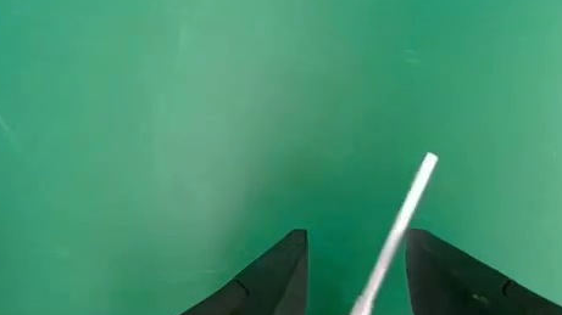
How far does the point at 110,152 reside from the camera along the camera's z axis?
4.84 inches

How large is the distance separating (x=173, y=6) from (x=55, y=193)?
0.068m

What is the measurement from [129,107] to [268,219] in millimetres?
55

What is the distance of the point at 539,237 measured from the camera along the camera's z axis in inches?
4.76

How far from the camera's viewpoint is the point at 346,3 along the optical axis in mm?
128

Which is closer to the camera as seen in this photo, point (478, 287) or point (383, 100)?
point (478, 287)

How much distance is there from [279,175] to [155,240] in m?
0.042

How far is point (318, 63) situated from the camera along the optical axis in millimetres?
126

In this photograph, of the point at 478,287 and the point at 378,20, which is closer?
the point at 478,287

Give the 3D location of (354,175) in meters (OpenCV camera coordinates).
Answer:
(0.023, 0.006, 0.123)

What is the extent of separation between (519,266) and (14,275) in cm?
15.6

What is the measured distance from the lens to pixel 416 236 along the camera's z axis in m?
0.095

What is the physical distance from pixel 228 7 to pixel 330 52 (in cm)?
3.5

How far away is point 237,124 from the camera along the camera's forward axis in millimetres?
124

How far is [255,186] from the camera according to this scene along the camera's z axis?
0.401 ft

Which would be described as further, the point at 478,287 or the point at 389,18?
the point at 389,18

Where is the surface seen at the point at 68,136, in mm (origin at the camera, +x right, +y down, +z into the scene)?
(-64, -6, 123)

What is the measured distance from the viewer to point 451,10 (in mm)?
129

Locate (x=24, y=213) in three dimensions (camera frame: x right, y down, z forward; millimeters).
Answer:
(-76, 17, 121)

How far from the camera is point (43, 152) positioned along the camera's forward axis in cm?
12.3
